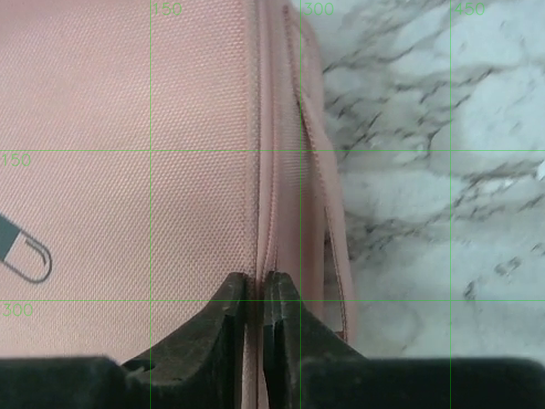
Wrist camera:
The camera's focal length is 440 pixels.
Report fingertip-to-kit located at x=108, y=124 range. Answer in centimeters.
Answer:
7.8 cm
